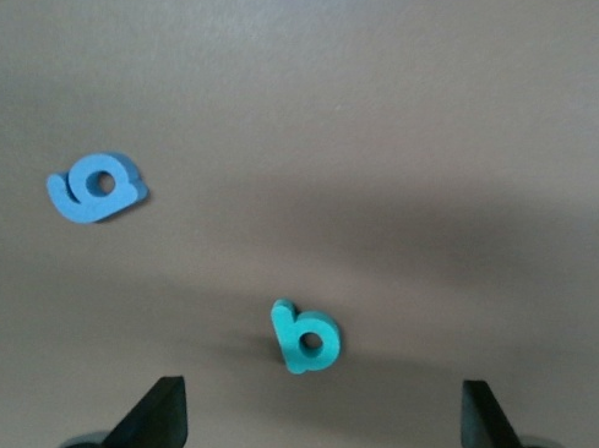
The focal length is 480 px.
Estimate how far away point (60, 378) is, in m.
0.207
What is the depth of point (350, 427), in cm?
21.4
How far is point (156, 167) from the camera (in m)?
0.188
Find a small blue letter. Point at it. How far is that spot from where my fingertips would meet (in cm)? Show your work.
Where the fingertips would meet: at (328, 391), depth ≈ 16.4 cm
Small blue letter: at (97, 190), depth ≈ 18.7 cm
Forward = object depth - fingertip depth = 18.7 - 16.4 = 2.3 cm
Right of the fingertips ≈ -9.3 cm
Down from the fingertips ≈ -7.1 cm
Total distance = √(forward² + right² + down²) = √(2.3² + (-9.3)² + (-7.1)²) = 11.9 cm
